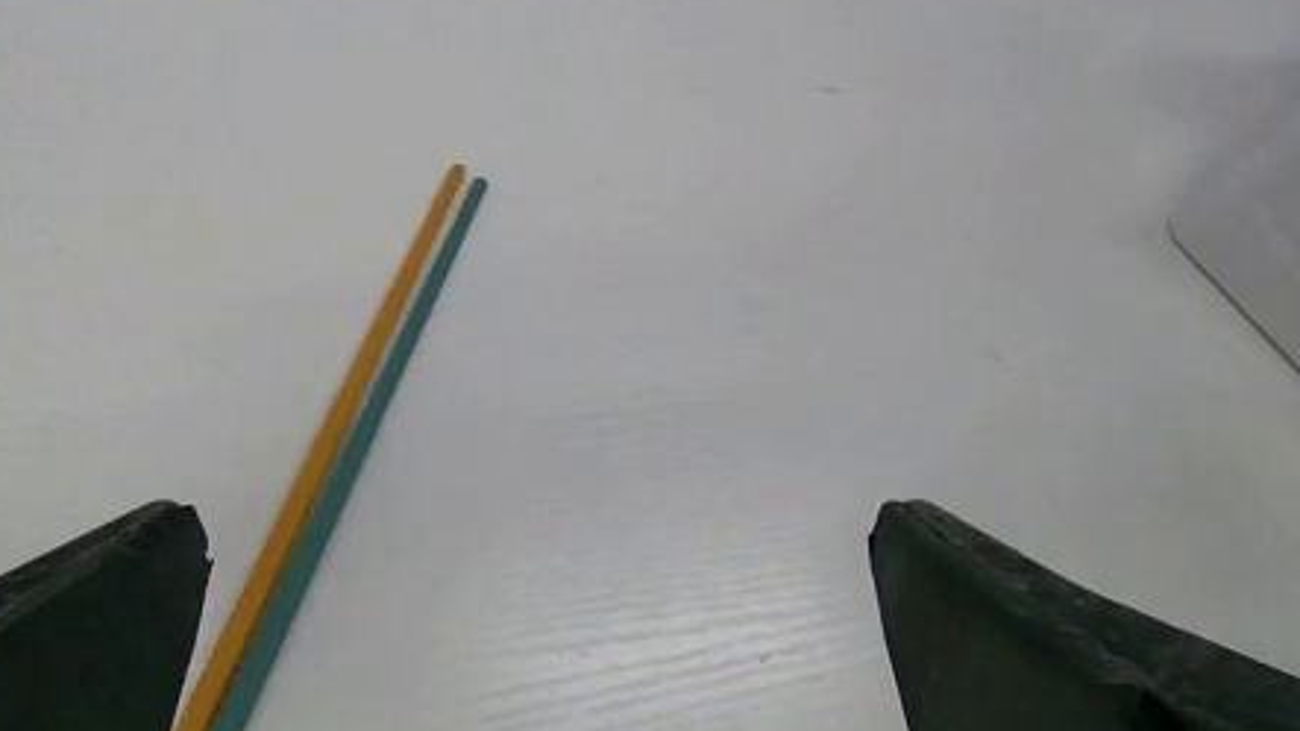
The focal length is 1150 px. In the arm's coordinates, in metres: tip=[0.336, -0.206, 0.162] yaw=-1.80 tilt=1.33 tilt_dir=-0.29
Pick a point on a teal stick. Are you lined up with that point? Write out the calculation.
Teal stick: pixel (274, 623)
Where the gripper would land if lowered vertically: (404, 714)
Error right in the image ≈ -0.033 m
Error up in the image ≈ 0.020 m
Image right, in the arm's axes = (cos(yaw), sin(yaw)) = (cos(-1.80), sin(-1.80)) = (-0.227, -0.974)
Image up, in the arm's axes = (-sin(yaw), cos(yaw)) = (0.974, -0.227)
Move = error right × image right + error up × image up = -0.033 × (-0.227, -0.974) + 0.020 × (0.974, -0.227) = (0.027, 0.028) m
Goal = tip + move = (0.336, -0.206) + (0.027, 0.028) = (0.363, -0.178) m
Length of the move = √(0.027² + 0.028²) = 0.039 m
Lined up (within 0.02 m)? 0.039 ≥ 0.02, so no
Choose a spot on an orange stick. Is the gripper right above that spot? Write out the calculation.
Orange stick: pixel (327, 441)
Where the gripper would land if lowered vertically: (404, 714)
Error right in the image ≈ -0.025 m
Error up in the image ≈ 0.068 m
Image right, in the arm's axes = (cos(yaw), sin(yaw)) = (cos(-1.80), sin(-1.80)) = (-0.227, -0.974)
Image up, in the arm's axes = (-sin(yaw), cos(yaw)) = (0.974, -0.227)
Move = error right × image right + error up × image up = -0.025 × (-0.227, -0.974) + 0.068 × (0.974, -0.227) = (0.072, 0.009) m
Goal = tip + move = (0.336, -0.206) + (0.072, 0.009) = (0.408, -0.197) m
Length of the move = √(0.072² + 0.009²) = 0.073 m
Lined up (within 0.02 m)? 0.073 ≥ 0.02, so no
